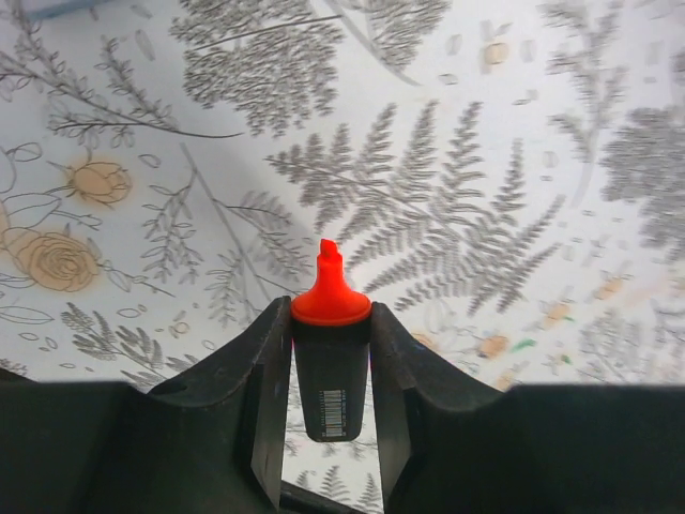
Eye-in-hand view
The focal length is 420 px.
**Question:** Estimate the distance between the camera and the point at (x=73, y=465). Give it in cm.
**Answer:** around 3.0 cm

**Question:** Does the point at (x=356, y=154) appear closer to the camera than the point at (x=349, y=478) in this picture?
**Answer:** yep

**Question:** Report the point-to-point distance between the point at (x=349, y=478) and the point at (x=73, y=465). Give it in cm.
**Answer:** around 28.6 cm

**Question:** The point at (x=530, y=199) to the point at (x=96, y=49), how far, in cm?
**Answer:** around 19.0 cm

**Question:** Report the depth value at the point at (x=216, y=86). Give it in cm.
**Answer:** around 14.9 cm

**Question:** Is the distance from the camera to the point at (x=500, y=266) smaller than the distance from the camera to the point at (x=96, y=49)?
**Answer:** nope

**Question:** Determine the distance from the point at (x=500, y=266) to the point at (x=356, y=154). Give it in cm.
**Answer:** around 10.2 cm

